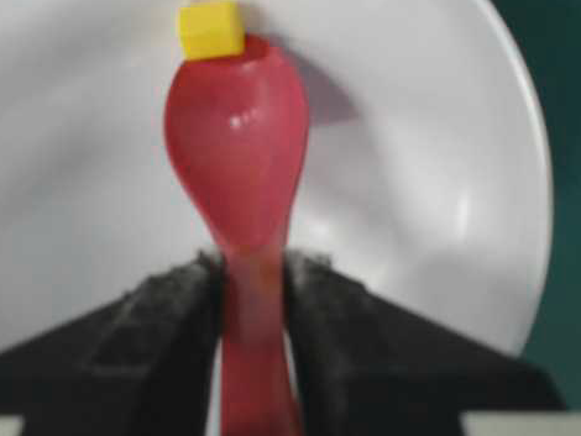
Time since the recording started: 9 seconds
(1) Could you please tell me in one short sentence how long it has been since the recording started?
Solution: It has been 9 seconds since the recording started.
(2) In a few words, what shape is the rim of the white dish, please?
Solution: Round and curved
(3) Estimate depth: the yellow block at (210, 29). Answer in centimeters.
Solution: 19.3 cm
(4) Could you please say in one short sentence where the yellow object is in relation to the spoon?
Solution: The yellow object is next to the tip of the spoon.
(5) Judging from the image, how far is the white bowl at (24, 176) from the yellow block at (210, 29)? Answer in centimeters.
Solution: 6.0 cm
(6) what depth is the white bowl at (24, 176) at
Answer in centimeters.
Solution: 20.2 cm
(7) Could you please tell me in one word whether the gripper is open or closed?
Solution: Closed
